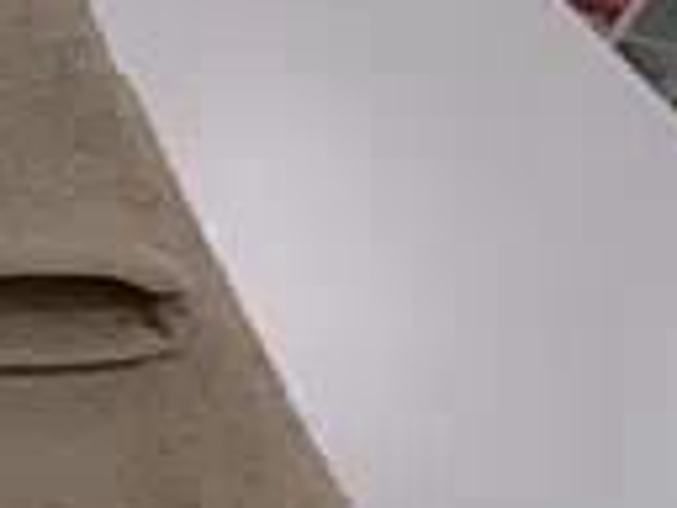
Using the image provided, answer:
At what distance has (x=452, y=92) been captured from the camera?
0.530 meters

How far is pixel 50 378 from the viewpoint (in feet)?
0.853

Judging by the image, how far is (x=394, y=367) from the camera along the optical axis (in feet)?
1.200

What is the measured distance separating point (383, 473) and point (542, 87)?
29.9 centimetres

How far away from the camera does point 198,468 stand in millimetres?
254

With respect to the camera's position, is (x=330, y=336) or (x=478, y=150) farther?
(x=478, y=150)

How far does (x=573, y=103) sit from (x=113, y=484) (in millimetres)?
388

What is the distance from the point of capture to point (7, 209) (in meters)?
0.280

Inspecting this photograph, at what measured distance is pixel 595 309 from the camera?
0.444m

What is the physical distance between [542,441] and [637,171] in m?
0.216

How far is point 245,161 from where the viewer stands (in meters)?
0.415

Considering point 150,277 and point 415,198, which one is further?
point 415,198

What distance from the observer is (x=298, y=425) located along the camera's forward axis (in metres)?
0.272

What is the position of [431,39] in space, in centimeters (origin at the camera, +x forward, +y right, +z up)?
(56.4, 4.5, 10.6)

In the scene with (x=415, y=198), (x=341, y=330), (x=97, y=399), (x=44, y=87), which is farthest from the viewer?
(x=415, y=198)

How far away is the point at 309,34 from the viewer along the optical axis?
1.680ft

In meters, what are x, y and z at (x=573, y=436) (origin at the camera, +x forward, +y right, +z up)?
(0.380, 0.077, -0.059)

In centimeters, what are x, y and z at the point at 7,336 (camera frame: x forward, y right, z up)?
(25.8, -7.4, -1.8)

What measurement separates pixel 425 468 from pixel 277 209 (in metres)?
0.111

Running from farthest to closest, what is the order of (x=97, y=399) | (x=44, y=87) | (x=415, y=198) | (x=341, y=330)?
(x=415, y=198) > (x=341, y=330) > (x=44, y=87) > (x=97, y=399)

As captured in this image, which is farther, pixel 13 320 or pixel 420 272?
pixel 420 272

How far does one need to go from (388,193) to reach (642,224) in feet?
0.442

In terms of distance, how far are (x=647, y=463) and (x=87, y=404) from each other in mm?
206
